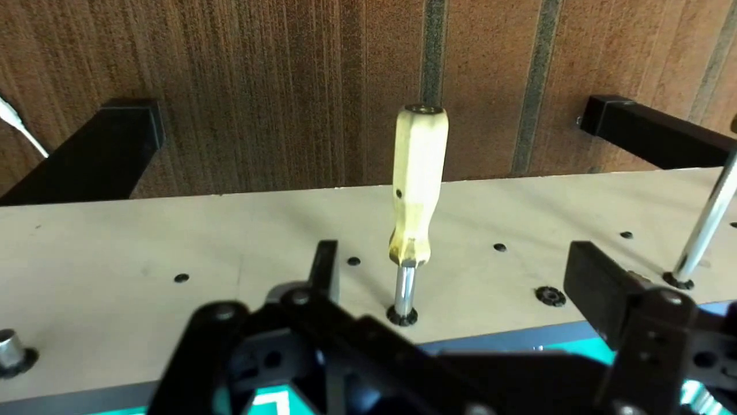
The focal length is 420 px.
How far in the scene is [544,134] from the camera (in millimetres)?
1244

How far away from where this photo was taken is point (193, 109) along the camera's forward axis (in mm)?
988

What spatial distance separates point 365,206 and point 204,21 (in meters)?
0.67

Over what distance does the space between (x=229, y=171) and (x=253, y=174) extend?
0.06 m

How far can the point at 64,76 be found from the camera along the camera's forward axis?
2.964ft

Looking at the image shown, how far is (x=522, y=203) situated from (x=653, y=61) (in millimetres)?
991

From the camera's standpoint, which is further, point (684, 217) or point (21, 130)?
point (21, 130)

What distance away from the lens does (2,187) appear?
3.227 ft

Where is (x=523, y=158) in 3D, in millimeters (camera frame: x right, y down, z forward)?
(454, -153, 1268)

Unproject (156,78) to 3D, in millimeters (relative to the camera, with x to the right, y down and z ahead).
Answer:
(-479, -290, 941)

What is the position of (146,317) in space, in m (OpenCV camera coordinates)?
(-0.181, 0.087, 0.338)

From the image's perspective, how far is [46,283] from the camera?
0.36 metres

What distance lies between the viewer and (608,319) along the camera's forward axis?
0.432ft

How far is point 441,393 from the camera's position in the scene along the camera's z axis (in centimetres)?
7.3

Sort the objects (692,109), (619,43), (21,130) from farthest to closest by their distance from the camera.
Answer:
(692,109) > (619,43) > (21,130)

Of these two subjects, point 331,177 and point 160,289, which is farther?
point 331,177

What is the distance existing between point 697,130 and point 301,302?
3.820ft

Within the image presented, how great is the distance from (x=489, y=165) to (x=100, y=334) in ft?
3.63

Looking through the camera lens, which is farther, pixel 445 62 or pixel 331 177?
pixel 331 177

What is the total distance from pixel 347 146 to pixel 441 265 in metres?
0.74

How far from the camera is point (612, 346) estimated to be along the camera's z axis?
13.4 cm

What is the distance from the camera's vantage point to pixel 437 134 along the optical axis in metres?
0.29

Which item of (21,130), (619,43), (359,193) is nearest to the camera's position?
(359,193)
